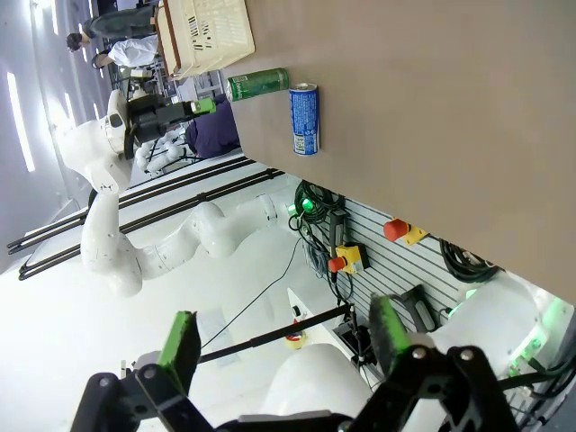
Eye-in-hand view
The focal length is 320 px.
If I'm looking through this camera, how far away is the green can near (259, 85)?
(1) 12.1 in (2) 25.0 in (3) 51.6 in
2
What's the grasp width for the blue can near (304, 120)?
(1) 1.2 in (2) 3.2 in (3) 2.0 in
3
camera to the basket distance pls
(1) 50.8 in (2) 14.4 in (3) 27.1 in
3
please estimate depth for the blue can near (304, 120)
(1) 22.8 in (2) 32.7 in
1
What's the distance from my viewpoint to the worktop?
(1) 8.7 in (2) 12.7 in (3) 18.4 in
2
